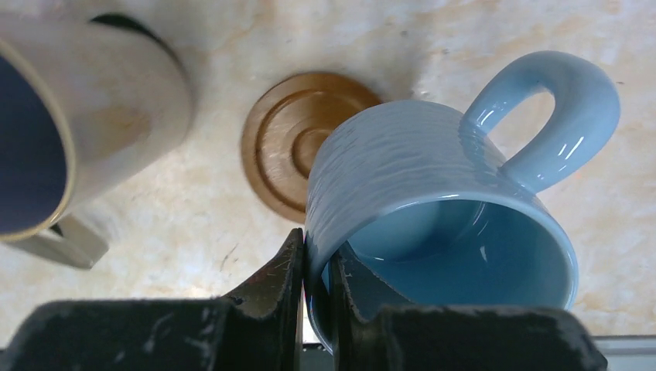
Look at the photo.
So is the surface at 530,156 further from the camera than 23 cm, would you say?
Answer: No.
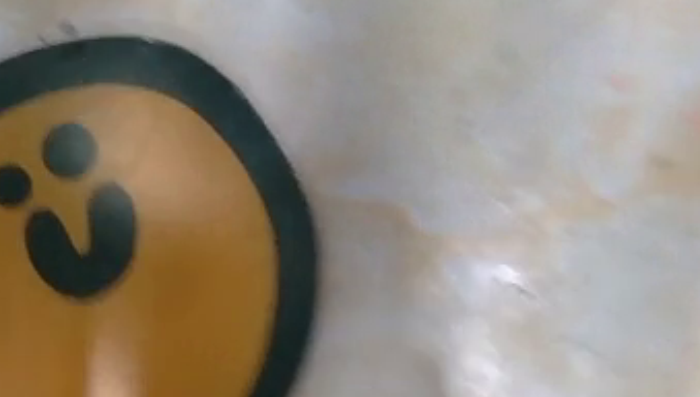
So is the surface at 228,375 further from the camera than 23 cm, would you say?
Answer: No.
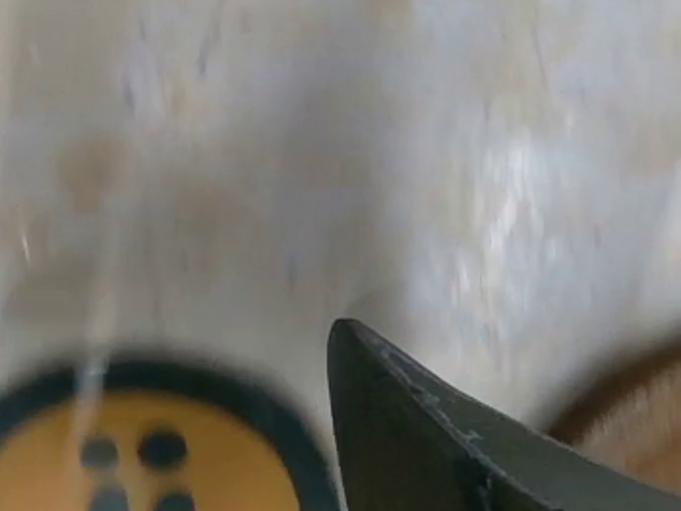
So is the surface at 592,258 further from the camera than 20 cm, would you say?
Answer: No.
